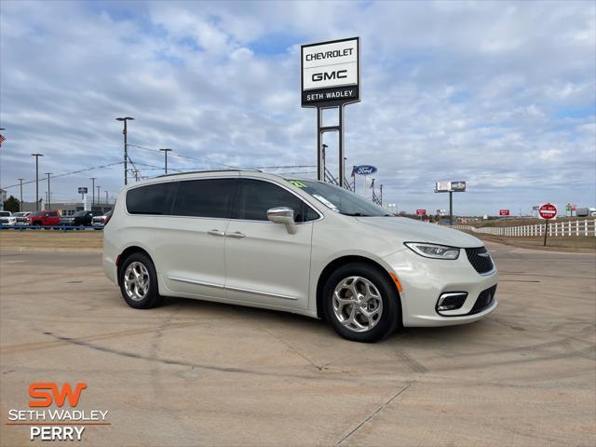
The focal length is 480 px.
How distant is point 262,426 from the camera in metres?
2.96

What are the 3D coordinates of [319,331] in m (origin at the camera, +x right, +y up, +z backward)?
(0.23, -1.16, -5.09)

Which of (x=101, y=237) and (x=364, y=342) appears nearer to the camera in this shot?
(x=364, y=342)

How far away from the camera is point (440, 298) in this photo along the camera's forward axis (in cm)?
432

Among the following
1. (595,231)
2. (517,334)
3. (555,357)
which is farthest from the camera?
(595,231)

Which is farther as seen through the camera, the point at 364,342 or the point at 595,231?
the point at 595,231

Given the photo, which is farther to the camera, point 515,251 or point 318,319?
point 515,251

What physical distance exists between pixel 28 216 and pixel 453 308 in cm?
5212

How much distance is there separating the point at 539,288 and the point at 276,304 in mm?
5714

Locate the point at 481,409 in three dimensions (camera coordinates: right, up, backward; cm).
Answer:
(124, -125, -321)

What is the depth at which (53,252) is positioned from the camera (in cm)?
1816

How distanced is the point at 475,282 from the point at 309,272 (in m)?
1.60

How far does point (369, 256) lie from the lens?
4500 mm

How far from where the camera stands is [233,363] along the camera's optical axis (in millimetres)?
4109

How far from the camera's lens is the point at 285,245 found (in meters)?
5.01

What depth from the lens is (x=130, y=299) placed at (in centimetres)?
643

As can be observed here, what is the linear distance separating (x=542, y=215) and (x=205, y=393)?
2451 cm

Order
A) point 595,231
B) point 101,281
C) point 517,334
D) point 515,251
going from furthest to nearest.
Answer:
point 595,231
point 515,251
point 101,281
point 517,334

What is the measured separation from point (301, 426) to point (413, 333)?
2407 mm

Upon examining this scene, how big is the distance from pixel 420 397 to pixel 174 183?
426 centimetres

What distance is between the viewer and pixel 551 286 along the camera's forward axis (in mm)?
8781

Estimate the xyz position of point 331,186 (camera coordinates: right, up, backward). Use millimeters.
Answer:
(410, 456, -5902)

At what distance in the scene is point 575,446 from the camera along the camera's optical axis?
2727 mm
